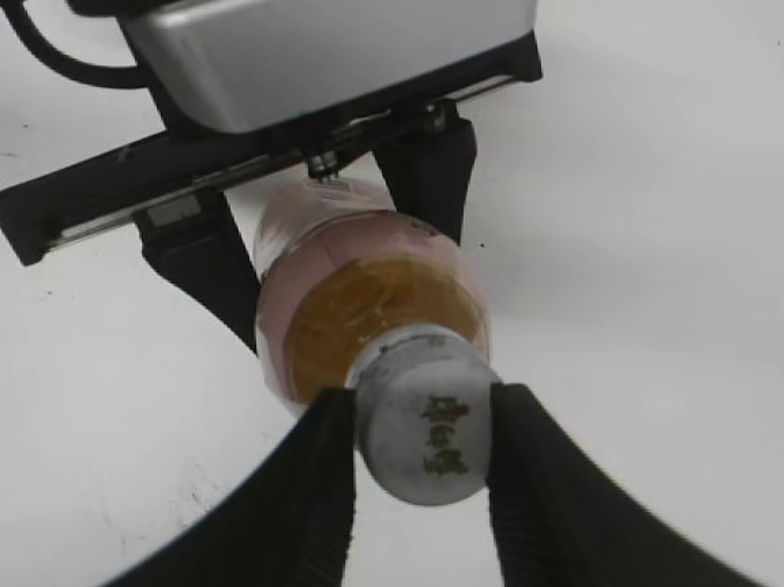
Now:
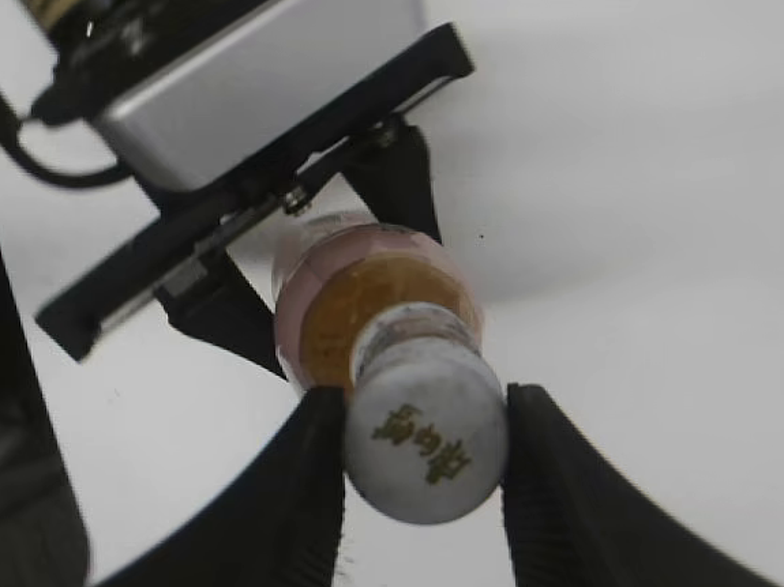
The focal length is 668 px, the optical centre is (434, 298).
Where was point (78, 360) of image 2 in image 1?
[25, 263]
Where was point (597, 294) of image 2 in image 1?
[576, 335]
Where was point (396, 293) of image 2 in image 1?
[411, 300]
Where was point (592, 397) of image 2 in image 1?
hidden
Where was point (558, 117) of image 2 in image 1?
[591, 147]
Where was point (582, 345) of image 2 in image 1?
[547, 380]
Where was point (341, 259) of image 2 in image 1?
[356, 247]
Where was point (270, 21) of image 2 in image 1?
out of view
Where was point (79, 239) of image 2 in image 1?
[58, 123]
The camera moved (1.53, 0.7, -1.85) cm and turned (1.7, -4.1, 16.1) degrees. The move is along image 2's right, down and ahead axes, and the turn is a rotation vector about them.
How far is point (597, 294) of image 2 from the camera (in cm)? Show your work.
Same point in image 1: (576, 335)
Lens distortion: small
With the camera's turn undone = (576, 335) rotated by (-1.7, 4.1, -16.1) degrees = (634, 307)
Parallax in x = 634 - 597 = 37 px
Pixels from centre = 634 - 434 = 200 px
Depth = (focal length * move right - pixels from centre * move ahead) / parallax = (668 * 1.53 - 200 * (-1.85)) / 37 = (1022.04 - (-370)) / 37 = 1392.04 / 37 = 37.6 cm
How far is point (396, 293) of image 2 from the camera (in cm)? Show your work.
Same point in image 1: (411, 300)
Lens distortion: small
With the camera's turn undone = (411, 300) rotated by (-1.7, 4.1, -16.1) degrees = (462, 319)
Parallax in x = 462 - 396 = 66 px
Pixels from centre = 462 - 434 = 28 px
Depth = (focal length * move right - pixels from centre * move ahead) / parallax = (668 * 1.53 - 28 * (-1.85)) / 66 = (1022.04 - (-51.8)) / 66 = 1073.84 / 66 = 16.3 cm
